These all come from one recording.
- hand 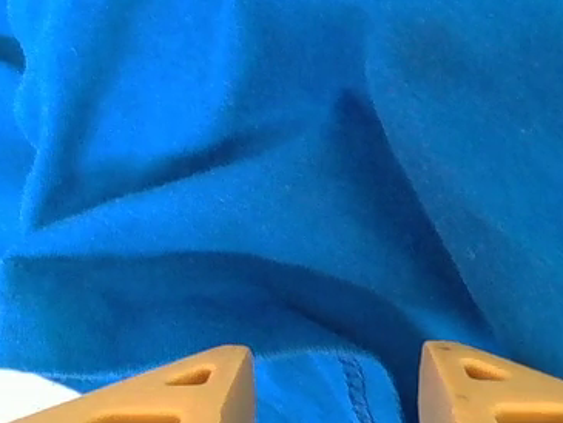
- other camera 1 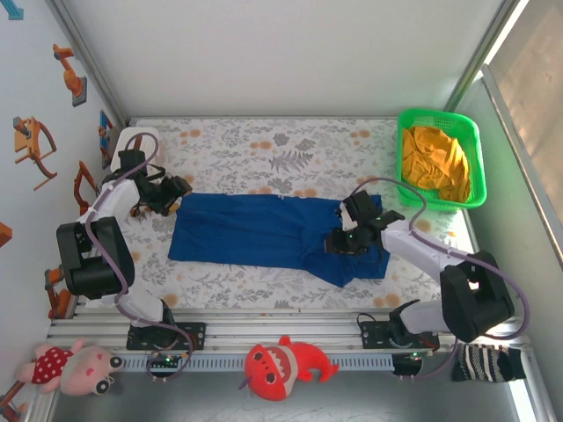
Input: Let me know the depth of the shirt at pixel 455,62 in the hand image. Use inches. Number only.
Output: 3.5
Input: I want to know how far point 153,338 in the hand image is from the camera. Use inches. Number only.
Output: 4.9
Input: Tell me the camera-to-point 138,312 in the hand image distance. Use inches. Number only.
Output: 5.0
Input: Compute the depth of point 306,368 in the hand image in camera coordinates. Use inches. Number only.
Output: 5.3
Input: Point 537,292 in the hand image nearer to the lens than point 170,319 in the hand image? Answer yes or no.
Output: Yes
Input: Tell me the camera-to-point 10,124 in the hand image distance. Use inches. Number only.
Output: 6.5
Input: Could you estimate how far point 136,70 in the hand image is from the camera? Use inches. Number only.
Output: 4.7
